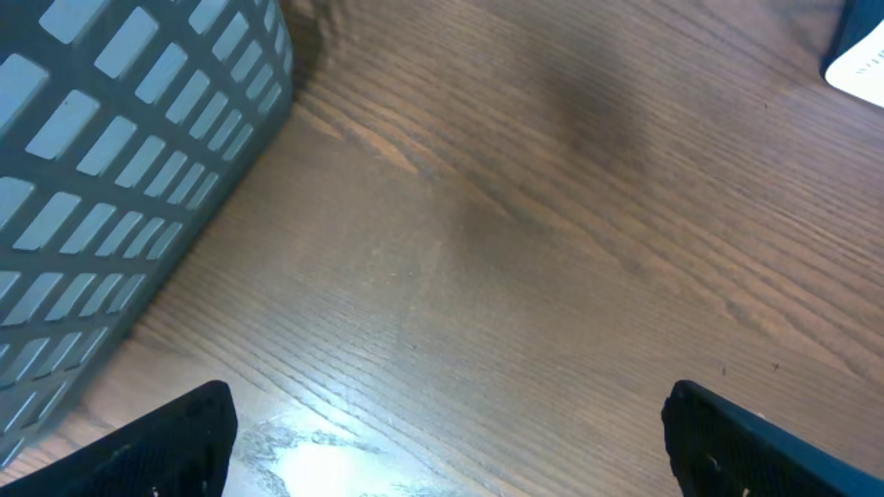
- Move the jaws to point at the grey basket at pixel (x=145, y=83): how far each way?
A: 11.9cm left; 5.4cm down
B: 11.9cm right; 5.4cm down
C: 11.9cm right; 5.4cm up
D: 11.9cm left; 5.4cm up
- D: 11.9cm left; 5.4cm up
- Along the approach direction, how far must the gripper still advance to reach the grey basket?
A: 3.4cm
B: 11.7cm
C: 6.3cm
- B: 11.7cm
